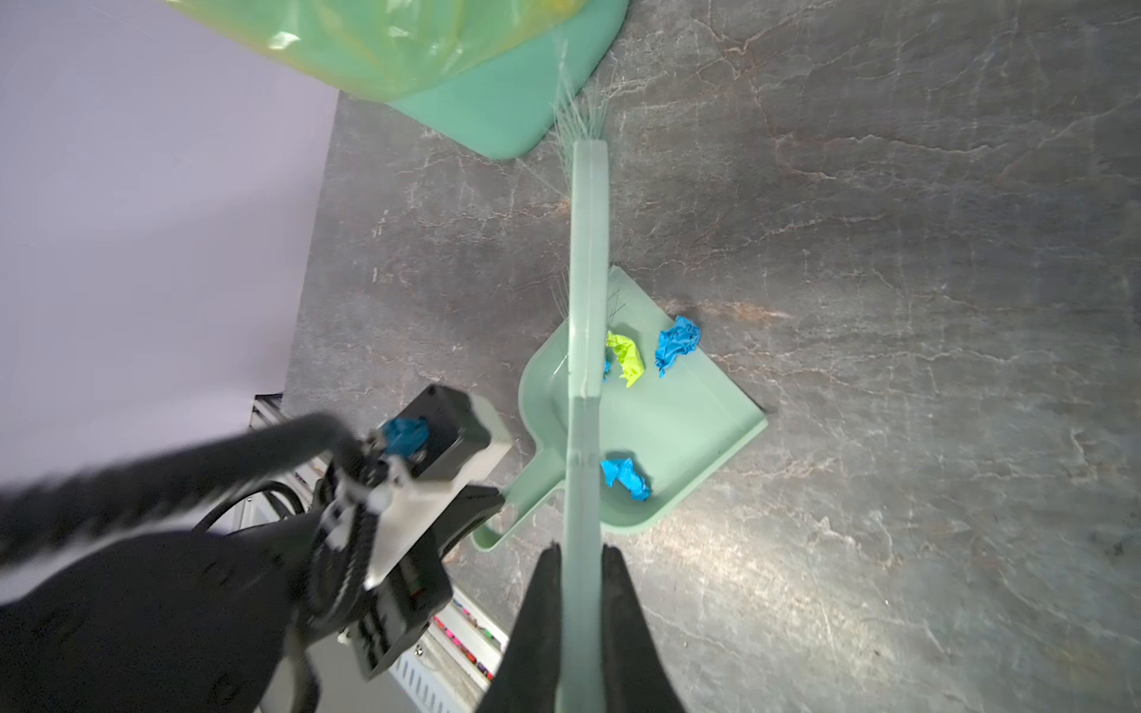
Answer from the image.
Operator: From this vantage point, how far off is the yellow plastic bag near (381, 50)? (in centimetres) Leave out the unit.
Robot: 22
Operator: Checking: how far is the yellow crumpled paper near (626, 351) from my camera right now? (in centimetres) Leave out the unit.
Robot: 29
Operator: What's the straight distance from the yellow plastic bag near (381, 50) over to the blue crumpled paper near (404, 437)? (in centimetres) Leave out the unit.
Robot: 20
